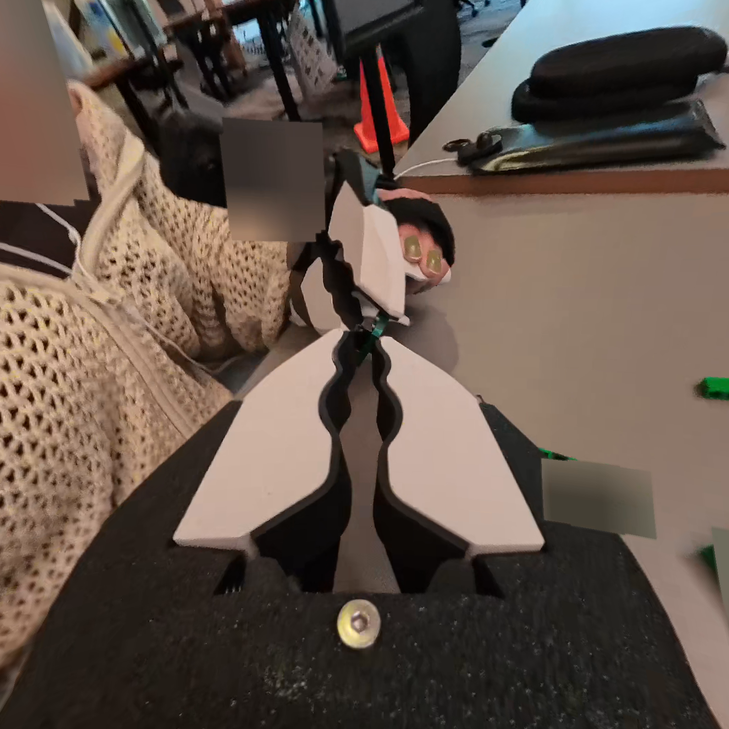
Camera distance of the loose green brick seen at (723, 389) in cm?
approx. 20.4 centimetres
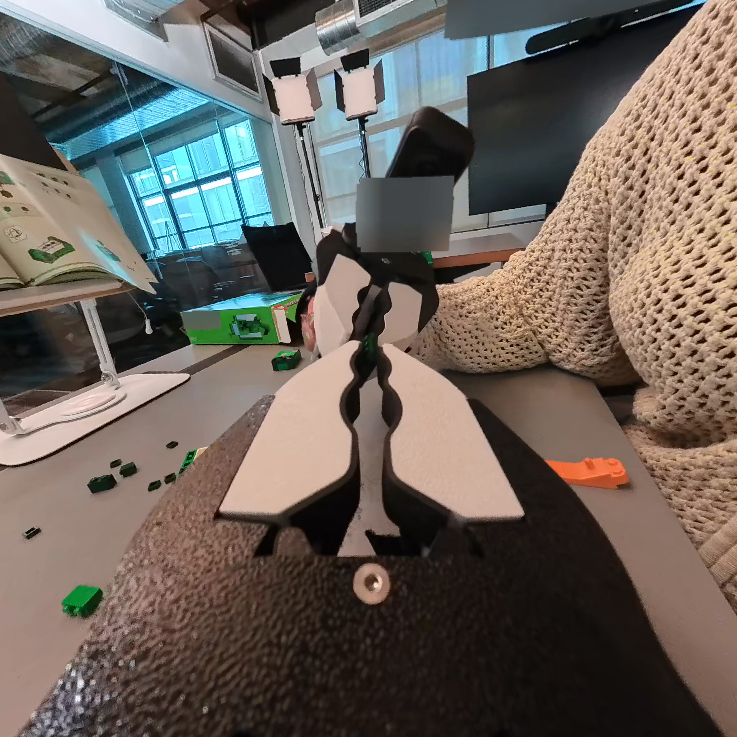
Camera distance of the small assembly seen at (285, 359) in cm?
approx. 47.3 centimetres
